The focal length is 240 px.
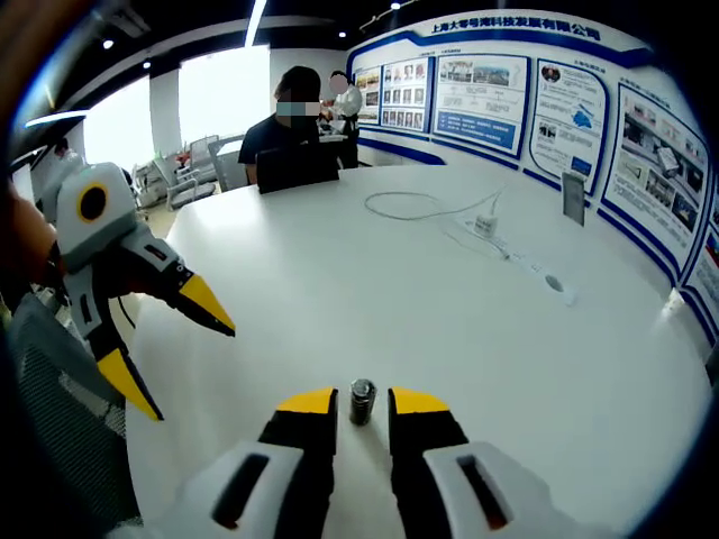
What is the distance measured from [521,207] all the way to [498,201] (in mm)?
94

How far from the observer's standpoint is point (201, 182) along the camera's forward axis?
7.422 ft

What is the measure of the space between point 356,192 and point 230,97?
4.205 meters

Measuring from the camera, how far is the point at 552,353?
0.198 metres

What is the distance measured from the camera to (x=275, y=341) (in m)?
0.212

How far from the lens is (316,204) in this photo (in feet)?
1.585

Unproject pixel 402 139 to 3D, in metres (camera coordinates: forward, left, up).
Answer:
(2.915, -0.550, 1.946)

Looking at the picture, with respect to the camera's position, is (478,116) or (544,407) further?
(478,116)

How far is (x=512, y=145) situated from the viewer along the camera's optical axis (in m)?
1.601

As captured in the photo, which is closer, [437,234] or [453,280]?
[453,280]

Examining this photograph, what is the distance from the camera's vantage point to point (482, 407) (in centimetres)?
16.2

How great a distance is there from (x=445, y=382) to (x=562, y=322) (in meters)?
0.207

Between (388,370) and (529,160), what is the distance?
2.252m

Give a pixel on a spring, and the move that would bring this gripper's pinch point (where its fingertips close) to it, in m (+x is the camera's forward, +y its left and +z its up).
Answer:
[360,400], offset (0.000, 0.006, -0.010)

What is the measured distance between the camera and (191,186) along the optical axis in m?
1.835

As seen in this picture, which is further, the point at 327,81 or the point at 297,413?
the point at 327,81

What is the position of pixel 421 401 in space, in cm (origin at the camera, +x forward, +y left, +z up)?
(8.9, -2.5, -5.3)

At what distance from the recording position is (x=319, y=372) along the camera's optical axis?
0.190 metres
